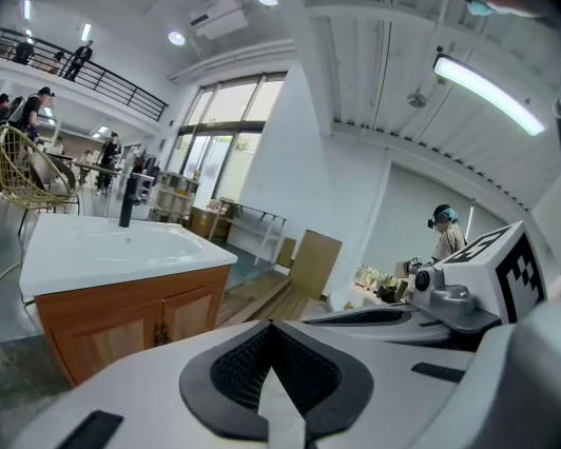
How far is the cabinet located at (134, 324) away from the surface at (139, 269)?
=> Approximately 0.15 m
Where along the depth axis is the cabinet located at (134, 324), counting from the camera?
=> Approximately 0.24 m
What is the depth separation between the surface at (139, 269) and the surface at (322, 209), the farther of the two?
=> Approximately 2.27 m
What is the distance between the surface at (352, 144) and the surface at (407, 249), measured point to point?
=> Approximately 1.91 m
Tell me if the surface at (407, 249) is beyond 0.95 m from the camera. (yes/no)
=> Yes
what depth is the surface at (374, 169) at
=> Approximately 2.32 m
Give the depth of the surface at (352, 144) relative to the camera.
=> Approximately 2.46 m
